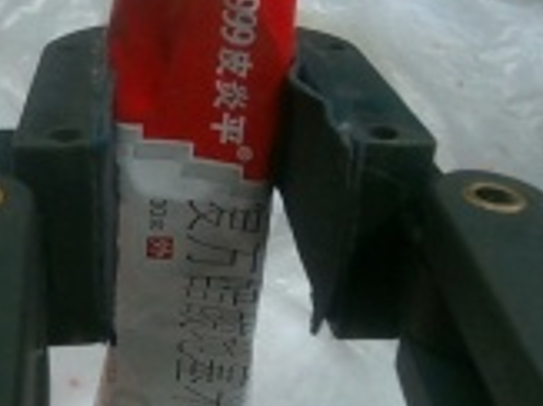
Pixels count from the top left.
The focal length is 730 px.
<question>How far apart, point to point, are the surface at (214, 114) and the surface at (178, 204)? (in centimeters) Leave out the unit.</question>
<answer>1.5</answer>
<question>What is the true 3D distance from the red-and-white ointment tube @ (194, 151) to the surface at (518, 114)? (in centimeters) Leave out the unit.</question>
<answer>38.7</answer>
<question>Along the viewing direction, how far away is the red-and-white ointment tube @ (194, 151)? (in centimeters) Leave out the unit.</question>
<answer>9.9</answer>
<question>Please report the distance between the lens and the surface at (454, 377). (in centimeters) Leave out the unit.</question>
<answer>7.9</answer>
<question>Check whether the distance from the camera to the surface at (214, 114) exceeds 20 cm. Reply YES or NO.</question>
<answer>NO.</answer>
